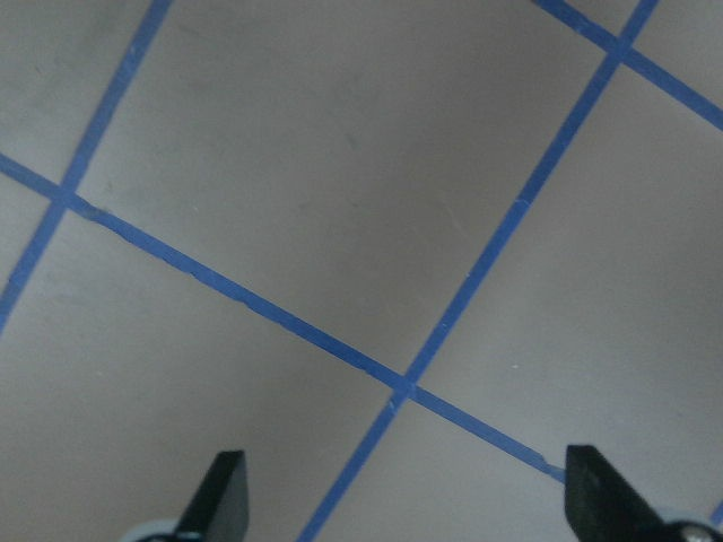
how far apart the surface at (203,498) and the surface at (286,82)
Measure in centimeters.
About 24.4 centimeters apart.
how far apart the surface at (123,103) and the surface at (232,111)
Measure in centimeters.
About 6.2 centimeters apart.
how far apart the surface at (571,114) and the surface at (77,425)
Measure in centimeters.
About 36.0 centimeters apart.
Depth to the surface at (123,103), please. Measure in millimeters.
Around 302 millimeters.
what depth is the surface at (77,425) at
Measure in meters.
Around 0.333 meters.
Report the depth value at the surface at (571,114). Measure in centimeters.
Roughly 31.2 centimeters.
